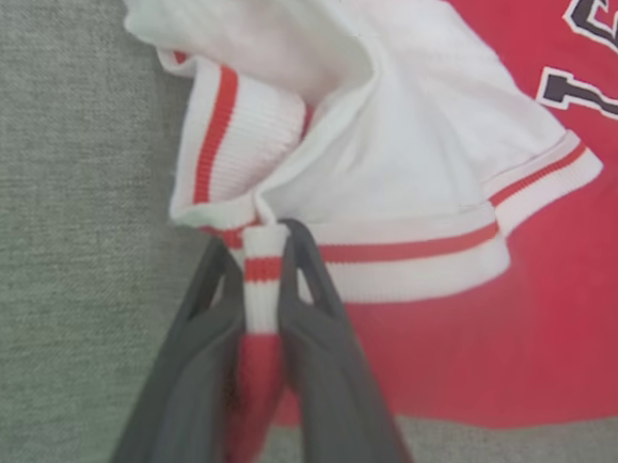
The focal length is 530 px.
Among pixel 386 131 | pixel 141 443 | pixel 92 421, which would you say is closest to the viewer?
pixel 141 443

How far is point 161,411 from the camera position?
2.53 inches

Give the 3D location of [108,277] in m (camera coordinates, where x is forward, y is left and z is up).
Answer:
(0.133, 0.051, -0.012)

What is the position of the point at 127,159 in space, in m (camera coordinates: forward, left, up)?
(0.137, 0.048, 0.019)

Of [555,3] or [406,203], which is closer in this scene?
[406,203]

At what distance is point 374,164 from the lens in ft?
0.349

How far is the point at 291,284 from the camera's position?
8.4 cm

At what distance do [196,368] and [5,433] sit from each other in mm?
83

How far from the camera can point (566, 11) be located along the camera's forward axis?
0.623 ft

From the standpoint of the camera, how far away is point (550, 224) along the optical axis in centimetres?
17.4

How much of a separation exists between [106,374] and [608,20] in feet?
0.699

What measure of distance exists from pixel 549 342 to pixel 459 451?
1.77 inches

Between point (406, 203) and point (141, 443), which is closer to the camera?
point (141, 443)

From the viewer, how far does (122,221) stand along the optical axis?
0.135 metres

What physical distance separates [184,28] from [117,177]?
0.145 feet

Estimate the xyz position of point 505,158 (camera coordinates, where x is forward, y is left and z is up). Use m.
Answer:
(0.164, -0.061, 0.023)

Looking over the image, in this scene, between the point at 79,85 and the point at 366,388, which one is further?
the point at 79,85

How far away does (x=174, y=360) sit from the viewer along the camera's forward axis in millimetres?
72

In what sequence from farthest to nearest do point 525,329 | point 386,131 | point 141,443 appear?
1. point 525,329
2. point 386,131
3. point 141,443

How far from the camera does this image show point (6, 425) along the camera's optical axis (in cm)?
12.3

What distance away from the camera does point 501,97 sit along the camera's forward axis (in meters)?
0.162

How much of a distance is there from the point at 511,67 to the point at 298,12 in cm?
10.3

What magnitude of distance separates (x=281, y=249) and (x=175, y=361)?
0.026m
